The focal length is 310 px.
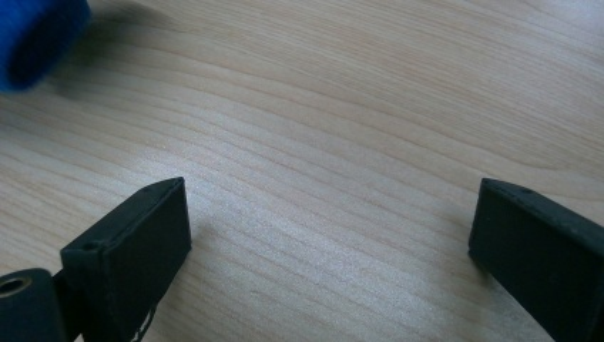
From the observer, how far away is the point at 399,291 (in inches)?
3.66

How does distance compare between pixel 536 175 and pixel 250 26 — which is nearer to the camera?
pixel 536 175

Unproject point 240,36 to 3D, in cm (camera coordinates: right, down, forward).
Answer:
(-2.8, -6.2, 14.3)

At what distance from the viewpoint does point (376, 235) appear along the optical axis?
0.100m

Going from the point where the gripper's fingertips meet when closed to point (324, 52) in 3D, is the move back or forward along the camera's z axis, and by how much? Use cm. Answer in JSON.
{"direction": "forward", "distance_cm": 2.5}

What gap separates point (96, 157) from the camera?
0.374ft

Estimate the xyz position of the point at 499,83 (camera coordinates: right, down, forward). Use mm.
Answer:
(83, -37, 129)

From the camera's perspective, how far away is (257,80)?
0.428 feet

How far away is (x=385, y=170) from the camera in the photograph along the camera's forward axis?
0.111 meters

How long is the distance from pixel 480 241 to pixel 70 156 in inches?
5.49

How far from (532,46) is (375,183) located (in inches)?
4.06

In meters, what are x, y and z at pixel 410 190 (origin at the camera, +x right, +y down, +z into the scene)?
(0.038, 0.007, 0.107)

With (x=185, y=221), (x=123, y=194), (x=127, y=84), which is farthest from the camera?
(x=127, y=84)

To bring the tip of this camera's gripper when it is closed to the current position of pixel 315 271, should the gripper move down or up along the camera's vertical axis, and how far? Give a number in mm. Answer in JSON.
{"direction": "down", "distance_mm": 25}

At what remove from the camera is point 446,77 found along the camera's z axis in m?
0.130

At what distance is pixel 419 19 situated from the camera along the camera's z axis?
147 mm

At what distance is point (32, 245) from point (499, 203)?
13.8 cm

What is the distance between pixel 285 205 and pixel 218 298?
35 mm

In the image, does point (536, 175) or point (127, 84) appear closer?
point (536, 175)

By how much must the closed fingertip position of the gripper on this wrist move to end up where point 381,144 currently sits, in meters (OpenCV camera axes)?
(0.021, -0.016, 0.003)

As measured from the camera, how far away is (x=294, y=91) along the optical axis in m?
0.127

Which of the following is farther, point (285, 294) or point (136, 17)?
point (136, 17)

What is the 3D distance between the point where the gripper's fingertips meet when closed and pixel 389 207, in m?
0.023

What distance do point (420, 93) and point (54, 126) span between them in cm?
14.7

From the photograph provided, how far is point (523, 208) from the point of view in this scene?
68 millimetres

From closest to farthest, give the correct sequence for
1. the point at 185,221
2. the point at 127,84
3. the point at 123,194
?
the point at 185,221 < the point at 123,194 < the point at 127,84

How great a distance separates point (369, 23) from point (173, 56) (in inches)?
3.62
